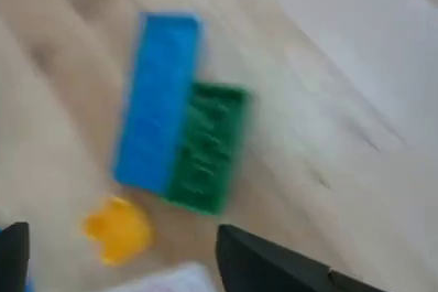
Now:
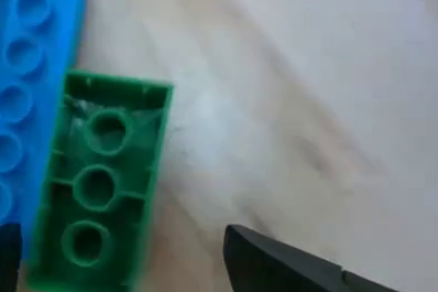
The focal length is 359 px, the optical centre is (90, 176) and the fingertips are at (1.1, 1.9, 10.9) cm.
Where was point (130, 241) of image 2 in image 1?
[222, 175]
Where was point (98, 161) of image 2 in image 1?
[206, 132]
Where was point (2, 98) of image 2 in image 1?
[149, 95]
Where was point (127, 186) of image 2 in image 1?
[223, 148]
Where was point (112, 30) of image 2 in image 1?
[216, 52]
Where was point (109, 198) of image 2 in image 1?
[213, 155]
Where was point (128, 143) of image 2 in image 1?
[225, 124]
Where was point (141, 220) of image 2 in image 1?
[229, 164]
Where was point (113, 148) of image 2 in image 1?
[215, 124]
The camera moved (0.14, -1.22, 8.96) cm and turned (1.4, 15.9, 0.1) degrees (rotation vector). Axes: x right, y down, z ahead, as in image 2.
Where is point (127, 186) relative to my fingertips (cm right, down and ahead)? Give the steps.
Same point in image 1: (223, 148)
Lens distortion: small
With the camera's turn undone = (223, 148) rotated by (-1.4, -15.9, -0.1) degrees = (118, 158)
Disparity in y = 158 - 186 = -28 px
Pixels from centre = 158 - 176 = -18 px
Depth = (focal length * move down - pixels from centre * move ahead) / disparity = (359 * (-1.22) - (-18) * 8.96) / (-28) = (-437.98 - (-161.28)) / (-28) = -276.7 / (-28) = 9.9 cm
Right of the camera = (x - centre x) * depth / focal length = (127 - 90) * 9.9 / 359 = 1.0 cm
Down from the camera = (y - centre y) * depth / focal length = (186 - 176) * 9.9 / 359 = 0.3 cm
From the fingertips = (right, down, depth) - fingertips = (1.0, 0.3, 9.9) - (1.1, 1.9, 10.9) = (-0.1, -1.6, -1.0) cm
Between the fingers? no
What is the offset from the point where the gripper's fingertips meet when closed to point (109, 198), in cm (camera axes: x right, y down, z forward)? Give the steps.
Same point in image 1: (213, 155)
Lens distortion: small
With the camera's turn undone = (213, 155) rotated by (-1.4, -15.9, -0.1) degrees = (109, 165)
Disparity in y = 165 - 198 = -33 px
Pixels from centre = 165 - 176 = -11 px
Depth = (focal length * move down - pixels from centre * move ahead) / disparity = (359 * (-1.22) - (-11) * 8.96) / (-33) = (-437.98 - (-98.56)) / (-33) = -339.42 / (-33) = 10.3 cm
Right of the camera = (x - centre x) * depth / focal length = (109 - 90) * 10.3 / 359 = 0.5 cm
Down from the camera = (y - centre y) * depth / focal length = (198 - 176) * 10.3 / 359 = 0.6 cm
From the fingertips = (right, down, depth) - fingertips = (0.5, 0.6, 10.3) - (1.1, 1.9, 10.9) = (-0.6, -1.3, -0.6) cm
Between the fingers? maybe
